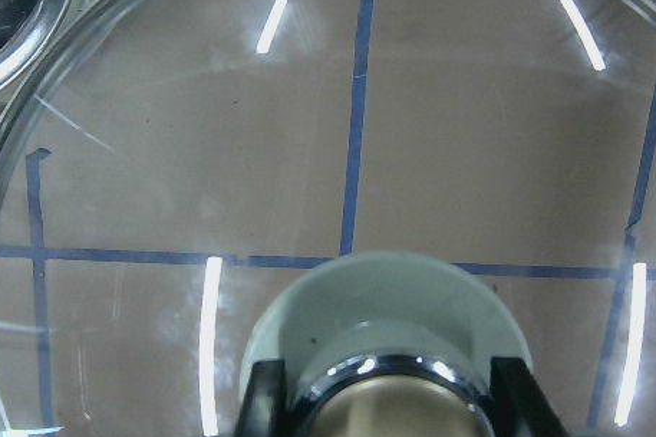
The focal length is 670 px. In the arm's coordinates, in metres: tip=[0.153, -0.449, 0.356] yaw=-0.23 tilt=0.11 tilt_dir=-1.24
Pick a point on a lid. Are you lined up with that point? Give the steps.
Lid: pixel (441, 79)
Where the gripper would land: (386, 395)
Error right in the picture ~ 0.088 m
Error up in the picture ~ 0.041 m
Picture right, in the arm's axes = (cos(yaw), sin(yaw)) = (cos(-0.23), sin(-0.23)) = (0.974, -0.228)
Picture up, in the arm's axes = (-sin(yaw), cos(yaw)) = (0.228, 0.974)
Move = error right * picture right + error up * picture up = 0.088 * (0.974, -0.228) + 0.041 * (0.228, 0.974) = (0.095, 0.020) m
Goal = tip + move = (0.153, -0.449) + (0.095, 0.020) = (0.248, -0.429) m
Distance to move = sqrt(0.095**2 + 0.020**2) = 0.097 m
Lined up (within 0.02 m)? 0.097 >= 0.02, so no
